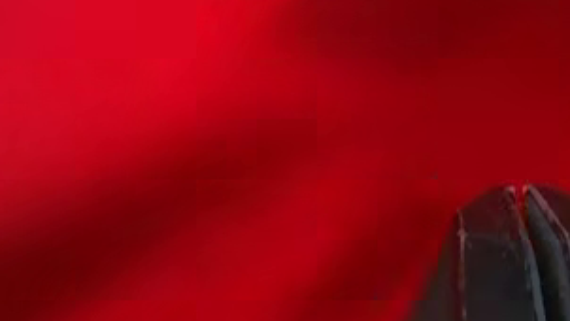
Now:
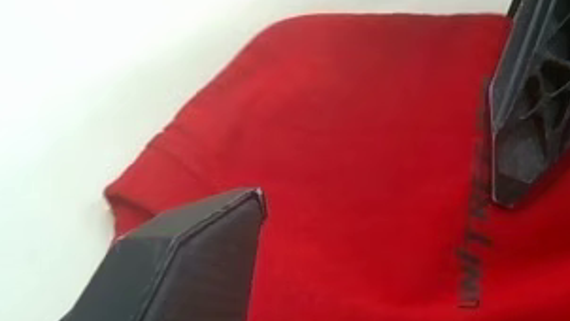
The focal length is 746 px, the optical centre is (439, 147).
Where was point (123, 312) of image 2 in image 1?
on the gripper
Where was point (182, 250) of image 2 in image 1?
on the gripper
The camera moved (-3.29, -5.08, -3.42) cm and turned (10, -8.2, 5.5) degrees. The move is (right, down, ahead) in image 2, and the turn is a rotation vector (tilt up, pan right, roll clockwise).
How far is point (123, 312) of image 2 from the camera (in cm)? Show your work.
Match in image 1: it moves with the camera, so can't triangulate
Depth by eye: about 6.5 cm
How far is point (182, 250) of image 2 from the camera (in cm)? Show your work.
Match in image 1: it moves with the camera, so can't triangulate
Depth by eye: about 7.4 cm
